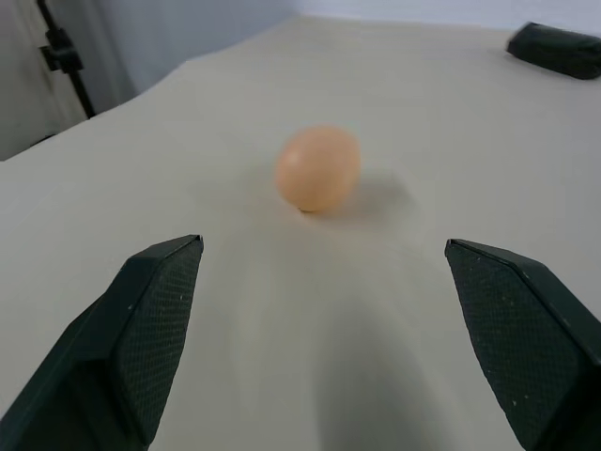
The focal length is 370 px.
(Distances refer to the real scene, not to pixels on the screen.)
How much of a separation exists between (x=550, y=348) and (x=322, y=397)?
8.6cm

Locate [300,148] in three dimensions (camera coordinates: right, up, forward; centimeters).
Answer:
(0.0, 4.2, 19.8)

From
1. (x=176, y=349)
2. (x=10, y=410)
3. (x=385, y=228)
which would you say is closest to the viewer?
(x=10, y=410)

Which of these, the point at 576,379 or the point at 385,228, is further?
the point at 385,228

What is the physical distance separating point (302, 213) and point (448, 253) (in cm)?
12.3

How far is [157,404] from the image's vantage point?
71 millimetres

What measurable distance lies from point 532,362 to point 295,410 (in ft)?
0.28

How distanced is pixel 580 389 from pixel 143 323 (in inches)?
2.88

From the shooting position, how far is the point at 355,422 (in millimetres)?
124

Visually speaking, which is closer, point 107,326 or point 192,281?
point 107,326

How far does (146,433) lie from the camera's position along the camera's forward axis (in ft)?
0.22

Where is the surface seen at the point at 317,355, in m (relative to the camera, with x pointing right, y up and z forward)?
(0.007, -0.050, 0.144)

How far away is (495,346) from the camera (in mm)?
79

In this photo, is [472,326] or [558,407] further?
[472,326]

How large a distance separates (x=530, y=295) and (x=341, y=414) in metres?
0.08

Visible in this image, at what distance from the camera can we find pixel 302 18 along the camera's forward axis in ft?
2.55

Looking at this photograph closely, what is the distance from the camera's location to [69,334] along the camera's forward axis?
0.06 metres

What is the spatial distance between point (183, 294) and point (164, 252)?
1.3cm

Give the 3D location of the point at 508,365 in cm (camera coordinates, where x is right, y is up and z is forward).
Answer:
(4.2, -2.8, 7.4)

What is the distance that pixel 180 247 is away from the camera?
8.7cm

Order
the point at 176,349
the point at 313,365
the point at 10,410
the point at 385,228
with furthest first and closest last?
the point at 385,228 → the point at 313,365 → the point at 176,349 → the point at 10,410

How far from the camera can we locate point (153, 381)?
0.07 metres

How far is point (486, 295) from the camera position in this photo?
8.2cm
